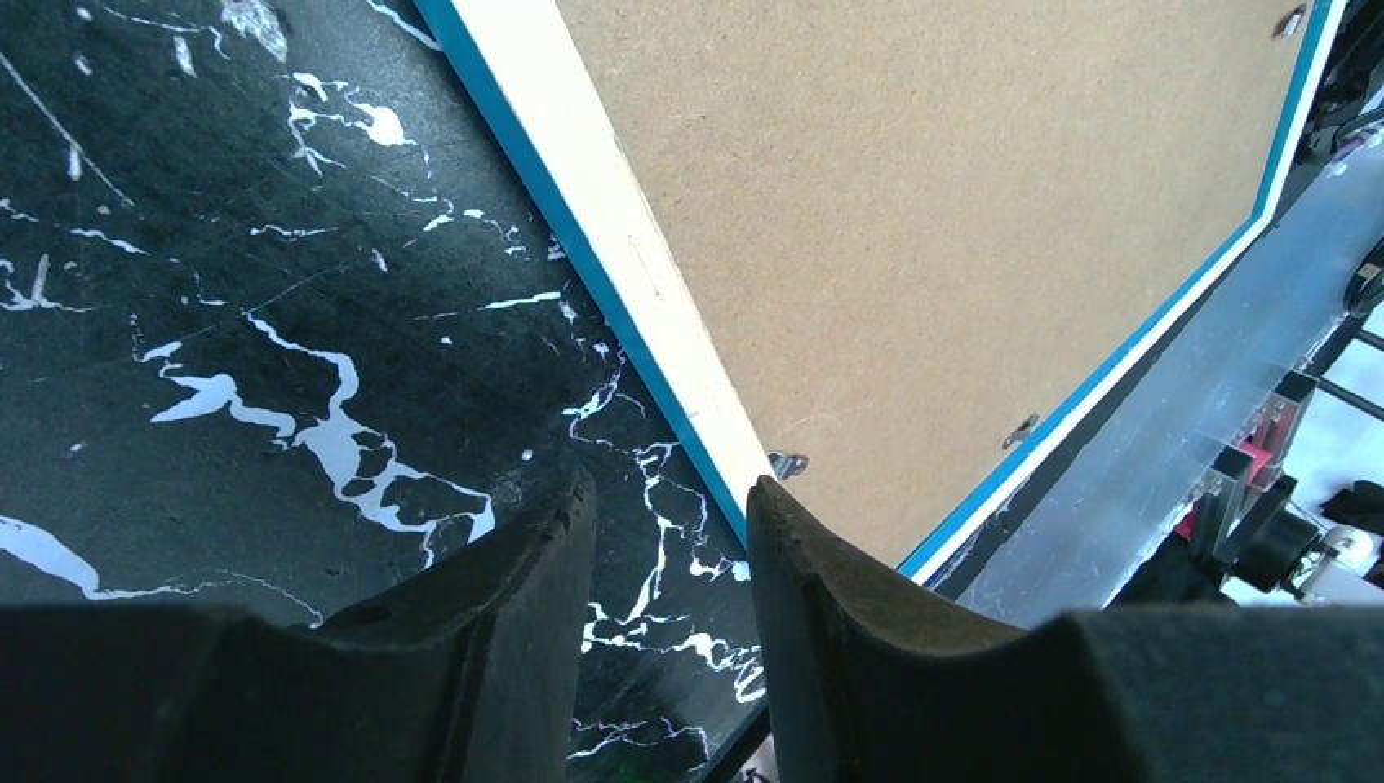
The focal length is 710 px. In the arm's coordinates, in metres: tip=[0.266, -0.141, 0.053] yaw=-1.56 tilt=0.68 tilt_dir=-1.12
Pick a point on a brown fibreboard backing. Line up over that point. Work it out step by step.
Brown fibreboard backing: at (949, 178)
Where the gripper would land: (579, 400)
Offset right in the image ≈ 0.116 m
Offset up in the image ≈ 0.038 m
Image right, in the arm's axes = (cos(yaw), sin(yaw)) = (cos(-1.56), sin(-1.56)) = (0.011, -1.000)
Image up, in the arm's axes = (-sin(yaw), cos(yaw)) = (1.000, 0.011)
Move = offset right · image right + offset up · image up = 0.116 · (0.011, -1.000) + 0.038 · (1.000, 0.011) = (0.039, -0.116) m
Target = tip + move = (0.266, -0.141) + (0.039, -0.116) = (0.305, -0.257) m
Length of the move = √(0.039² + (-0.116)²) = 0.122 m
Lined up before moving (within 0.02 m)? 0.122 ≥ 0.02, so no
